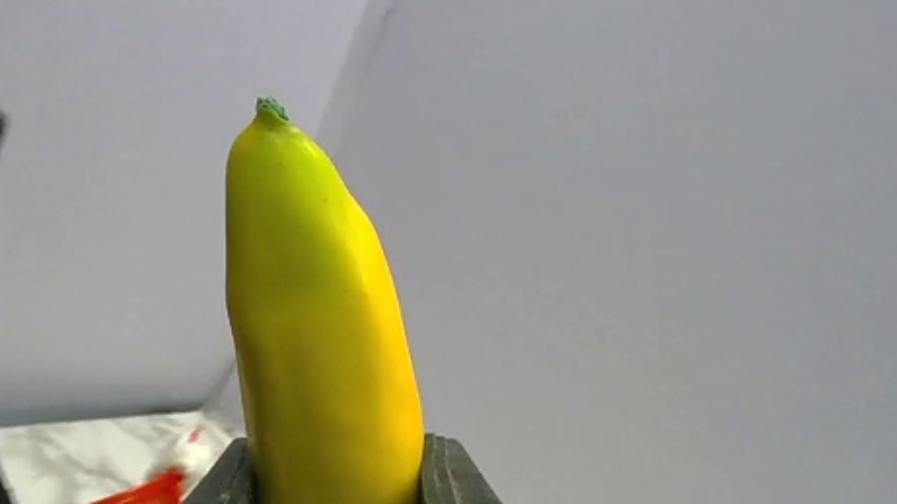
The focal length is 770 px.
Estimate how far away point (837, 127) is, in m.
0.598
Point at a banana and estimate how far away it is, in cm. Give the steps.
Pixel: (327, 380)
Edges: (254, 461), (422, 454)
Span in pixels = √((422 - 254)² + (461 - 454)²) = 168 px
Actual span ≈ 2.6 cm
Depth = focal length · actual span / span in pixels = 770 · 2.6 / 168 = 11.9 cm
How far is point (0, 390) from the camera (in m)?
0.686
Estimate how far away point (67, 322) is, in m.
0.703
